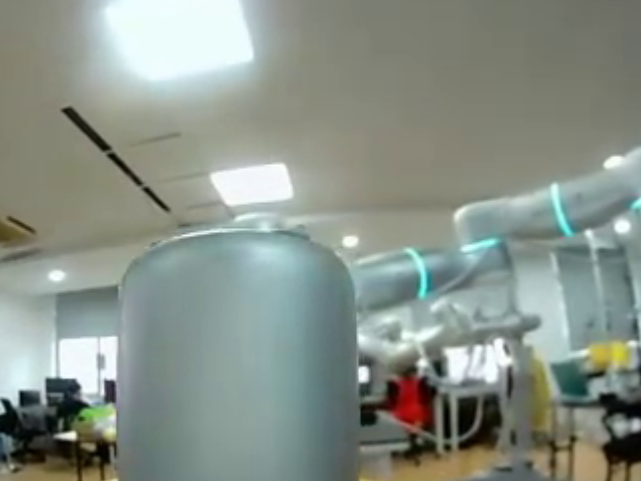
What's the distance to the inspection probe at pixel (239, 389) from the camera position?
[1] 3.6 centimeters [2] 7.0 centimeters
[2] 7.0 centimeters
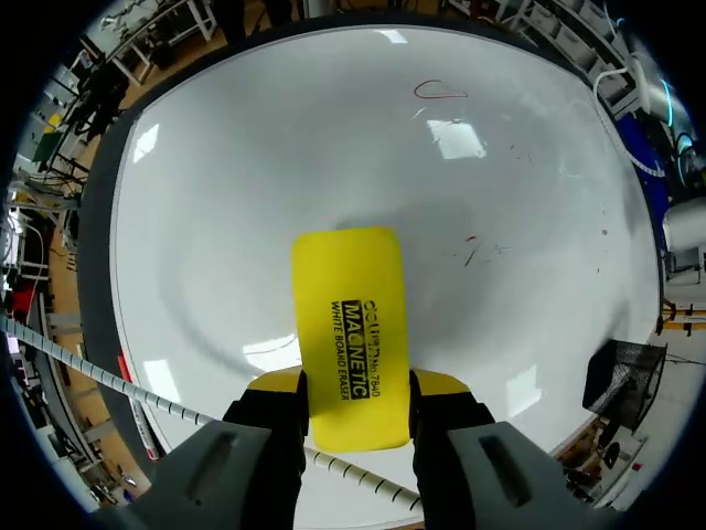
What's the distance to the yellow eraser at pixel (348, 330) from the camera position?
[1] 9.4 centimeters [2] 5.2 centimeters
[1] 9.4 centimeters
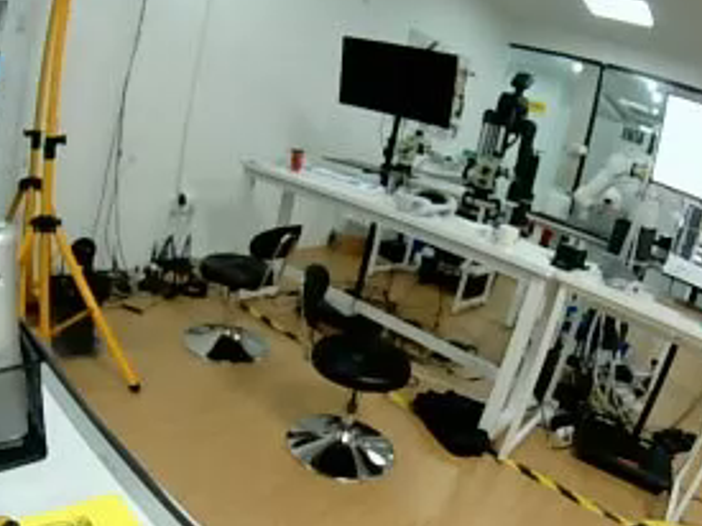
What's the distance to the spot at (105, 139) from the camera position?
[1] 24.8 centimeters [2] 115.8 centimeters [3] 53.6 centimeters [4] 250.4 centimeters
[4] 250.4 centimeters
